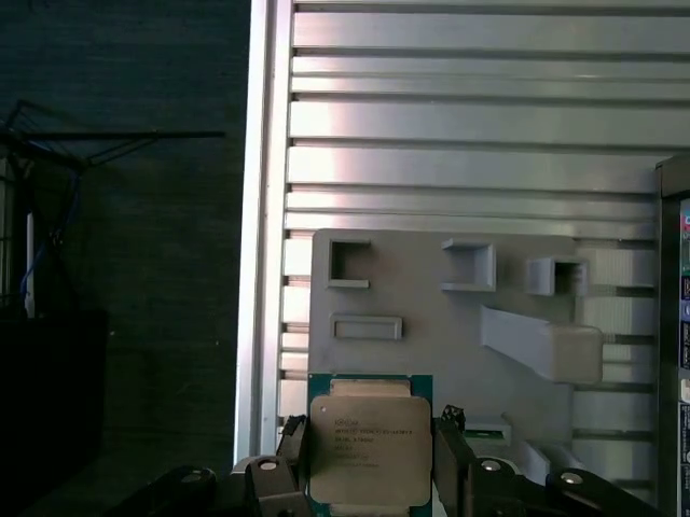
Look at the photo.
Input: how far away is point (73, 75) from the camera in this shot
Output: about 126.9 centimeters
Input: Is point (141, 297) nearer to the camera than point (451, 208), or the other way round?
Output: point (451, 208)
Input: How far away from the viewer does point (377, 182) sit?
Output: about 36.4 centimeters
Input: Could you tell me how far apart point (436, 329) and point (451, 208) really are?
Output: about 10.2 centimeters
